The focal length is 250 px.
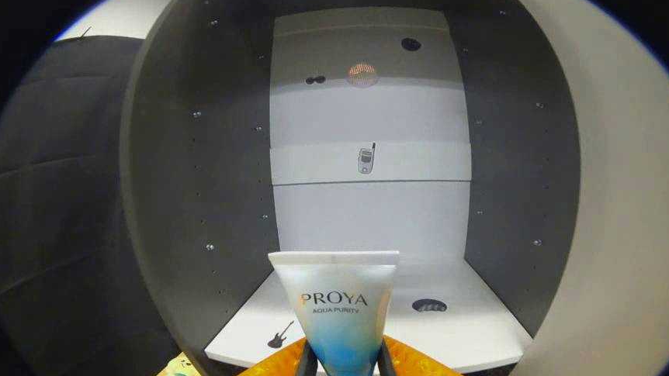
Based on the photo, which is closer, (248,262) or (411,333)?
(411,333)

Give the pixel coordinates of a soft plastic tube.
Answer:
(339, 312)

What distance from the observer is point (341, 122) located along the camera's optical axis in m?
0.434

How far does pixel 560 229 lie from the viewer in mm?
147

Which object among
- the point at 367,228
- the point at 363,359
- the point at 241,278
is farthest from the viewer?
the point at 367,228

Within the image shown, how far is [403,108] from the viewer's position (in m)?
0.416

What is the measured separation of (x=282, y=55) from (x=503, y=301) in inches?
23.93

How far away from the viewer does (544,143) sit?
0.174m

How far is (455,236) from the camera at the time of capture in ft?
1.335

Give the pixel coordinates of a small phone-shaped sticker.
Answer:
(366,158)

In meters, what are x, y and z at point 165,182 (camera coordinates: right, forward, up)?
(-0.156, 0.200, 0.014)

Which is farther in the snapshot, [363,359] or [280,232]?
[280,232]

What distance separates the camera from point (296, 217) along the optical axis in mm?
455

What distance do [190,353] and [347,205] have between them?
0.351 metres

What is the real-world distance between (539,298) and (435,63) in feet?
1.503

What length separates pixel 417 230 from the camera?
16.55 inches

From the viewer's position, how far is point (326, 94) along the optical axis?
437 millimetres

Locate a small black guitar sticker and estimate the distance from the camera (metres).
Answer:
(279, 338), 0.221 metres

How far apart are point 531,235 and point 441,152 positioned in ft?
0.794

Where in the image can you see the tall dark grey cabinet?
(196, 174)

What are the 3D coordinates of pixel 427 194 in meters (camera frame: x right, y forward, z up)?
(0.158, 0.415, -0.010)
